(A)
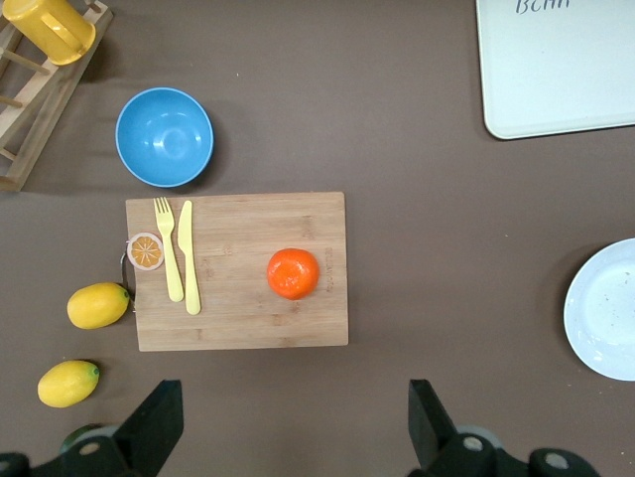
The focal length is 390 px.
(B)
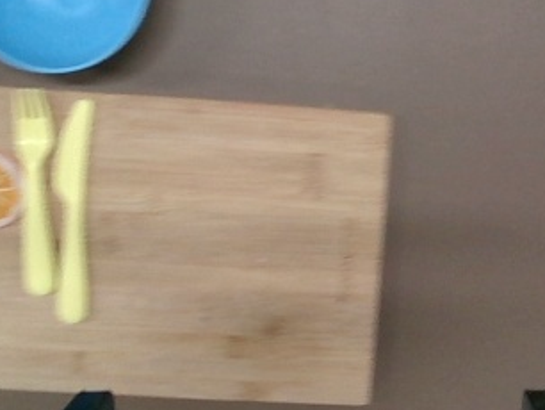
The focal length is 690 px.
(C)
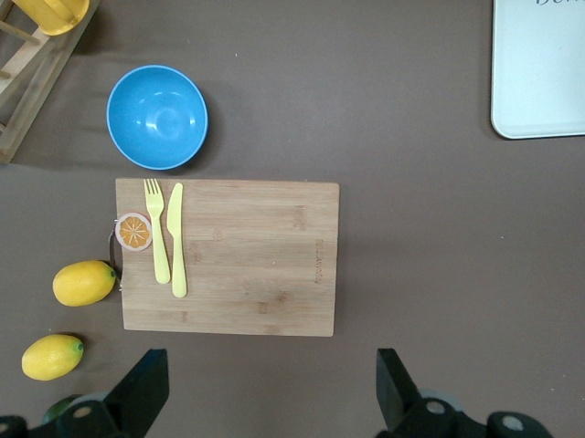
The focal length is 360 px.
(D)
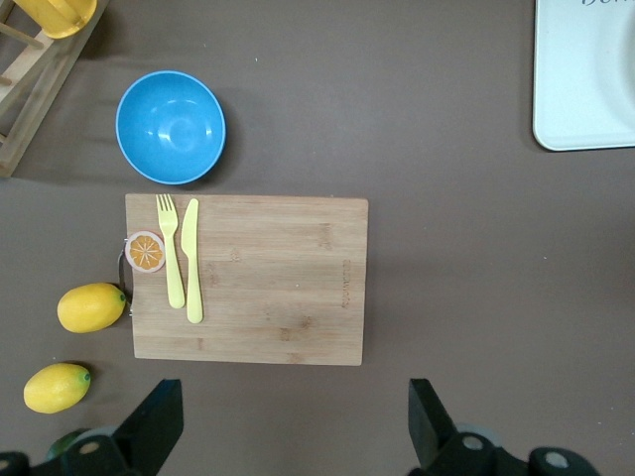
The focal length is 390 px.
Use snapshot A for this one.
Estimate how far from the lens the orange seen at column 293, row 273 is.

It's 20.6 inches away.

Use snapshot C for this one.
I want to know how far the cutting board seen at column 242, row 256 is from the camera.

Depth: 20.9 inches.

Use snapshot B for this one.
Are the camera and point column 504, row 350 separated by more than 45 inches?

no

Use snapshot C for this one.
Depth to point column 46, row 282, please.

The depth is 21.9 inches.

